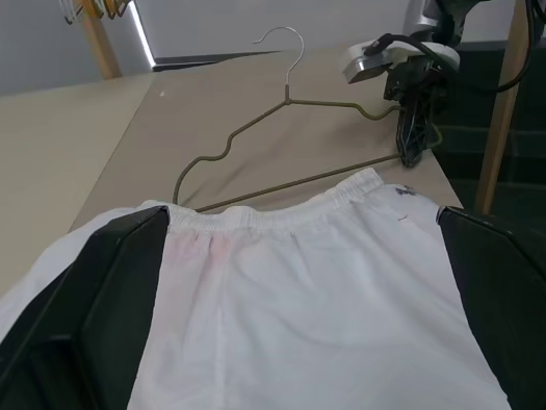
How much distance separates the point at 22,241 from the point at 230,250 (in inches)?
9.08

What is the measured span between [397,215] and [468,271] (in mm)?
238

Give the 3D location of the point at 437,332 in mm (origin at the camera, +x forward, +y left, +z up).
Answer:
(263, -104, -81)

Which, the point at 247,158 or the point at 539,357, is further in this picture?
the point at 247,158

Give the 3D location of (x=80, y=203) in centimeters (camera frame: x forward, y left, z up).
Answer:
(44.7, 21.3, 0.2)

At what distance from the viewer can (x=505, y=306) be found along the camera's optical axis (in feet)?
0.257

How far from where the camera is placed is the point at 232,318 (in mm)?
288

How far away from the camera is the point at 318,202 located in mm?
364

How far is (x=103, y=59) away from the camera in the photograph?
0.728m

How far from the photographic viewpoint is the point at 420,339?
26.2 centimetres

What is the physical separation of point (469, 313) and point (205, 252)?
265mm

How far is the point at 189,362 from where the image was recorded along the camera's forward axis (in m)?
0.267

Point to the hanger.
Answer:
[285,146]

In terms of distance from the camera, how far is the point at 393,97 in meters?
0.445

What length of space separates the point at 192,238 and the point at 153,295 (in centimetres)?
26.3

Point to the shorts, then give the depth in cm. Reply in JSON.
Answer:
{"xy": [285, 291], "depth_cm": 30.2}

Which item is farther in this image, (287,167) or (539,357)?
(287,167)

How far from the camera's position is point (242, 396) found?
0.247 meters

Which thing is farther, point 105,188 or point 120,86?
point 120,86
